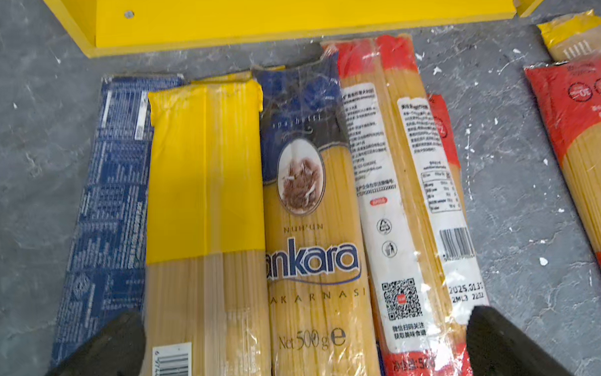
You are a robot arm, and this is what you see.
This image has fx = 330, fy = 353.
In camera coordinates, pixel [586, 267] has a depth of 0.32 metres.
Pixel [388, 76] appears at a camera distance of 0.28 metres.
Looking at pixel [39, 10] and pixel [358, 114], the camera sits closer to pixel [358, 114].
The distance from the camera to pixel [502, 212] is 0.32 metres.
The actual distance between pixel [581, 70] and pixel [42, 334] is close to 0.53 metres.
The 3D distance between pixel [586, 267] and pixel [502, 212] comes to 0.09 metres.
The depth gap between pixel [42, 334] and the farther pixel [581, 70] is 0.07 metres.
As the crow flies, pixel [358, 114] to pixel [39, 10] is 0.34 metres.
